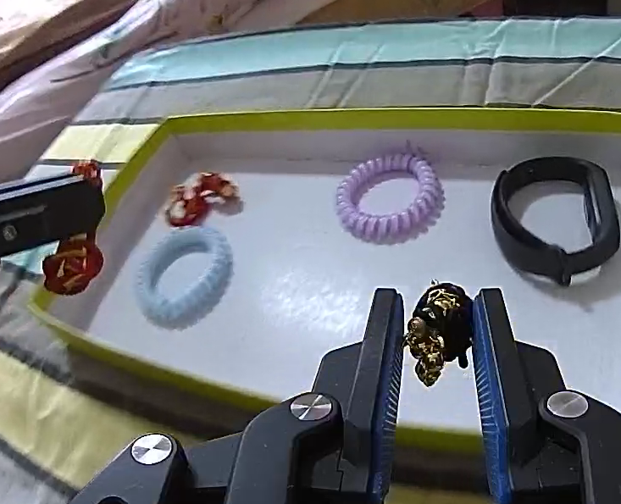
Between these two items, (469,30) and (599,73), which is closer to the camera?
(599,73)

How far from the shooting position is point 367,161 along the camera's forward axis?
0.27m

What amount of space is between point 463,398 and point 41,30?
35.18 inches

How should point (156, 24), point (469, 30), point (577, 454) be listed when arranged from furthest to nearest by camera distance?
point (156, 24), point (469, 30), point (577, 454)

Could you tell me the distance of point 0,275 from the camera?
31.5cm

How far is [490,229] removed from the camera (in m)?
0.22

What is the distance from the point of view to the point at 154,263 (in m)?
0.27

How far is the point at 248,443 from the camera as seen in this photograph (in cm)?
7.5

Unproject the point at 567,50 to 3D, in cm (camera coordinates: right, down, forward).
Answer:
(16.3, -12.9, 28.8)

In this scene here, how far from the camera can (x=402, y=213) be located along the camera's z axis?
236mm

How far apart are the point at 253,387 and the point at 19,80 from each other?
2.380ft

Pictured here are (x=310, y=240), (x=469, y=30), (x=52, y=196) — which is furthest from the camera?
(x=469, y=30)

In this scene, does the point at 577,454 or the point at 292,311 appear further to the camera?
the point at 292,311

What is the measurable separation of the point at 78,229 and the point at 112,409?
10.2 centimetres

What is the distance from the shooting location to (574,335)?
0.18 meters

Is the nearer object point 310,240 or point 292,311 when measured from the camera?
point 292,311

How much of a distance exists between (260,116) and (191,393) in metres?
0.15

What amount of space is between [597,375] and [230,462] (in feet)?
0.48

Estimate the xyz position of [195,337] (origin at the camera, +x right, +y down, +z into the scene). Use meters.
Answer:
(-0.054, 0.040, 0.236)

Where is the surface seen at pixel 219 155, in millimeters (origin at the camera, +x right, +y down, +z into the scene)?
(-57, -58, 317)

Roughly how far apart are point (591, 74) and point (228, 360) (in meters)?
0.26

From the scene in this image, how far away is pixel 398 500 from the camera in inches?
6.56

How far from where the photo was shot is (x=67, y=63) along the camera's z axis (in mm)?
654
